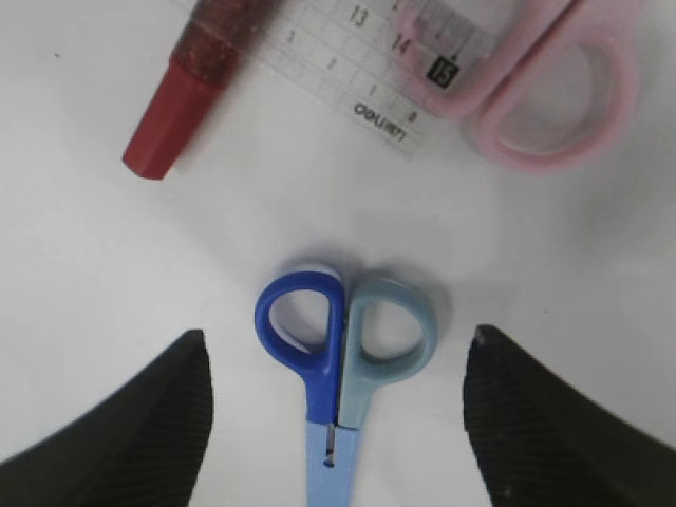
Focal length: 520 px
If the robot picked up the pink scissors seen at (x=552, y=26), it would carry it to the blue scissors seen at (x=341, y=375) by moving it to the left in the frame.
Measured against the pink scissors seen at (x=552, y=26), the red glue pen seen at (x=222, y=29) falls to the left in the image.
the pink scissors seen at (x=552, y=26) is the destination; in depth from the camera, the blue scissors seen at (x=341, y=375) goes closer
